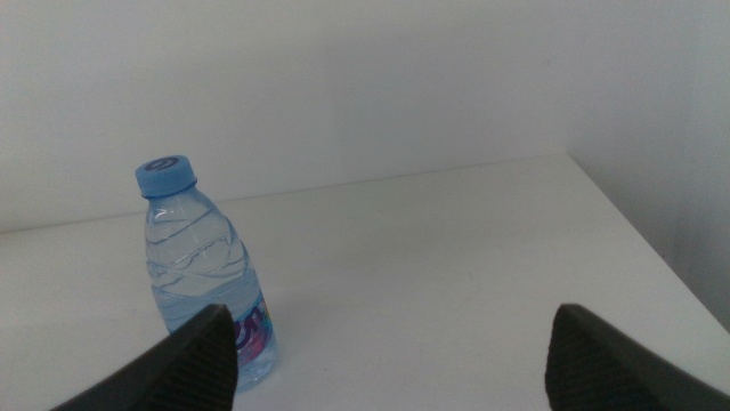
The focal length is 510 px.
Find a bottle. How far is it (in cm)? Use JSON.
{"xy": [201, 272], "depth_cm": 31.6}
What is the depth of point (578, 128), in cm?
60.7
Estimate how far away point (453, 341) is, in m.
0.37
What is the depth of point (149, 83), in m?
0.59
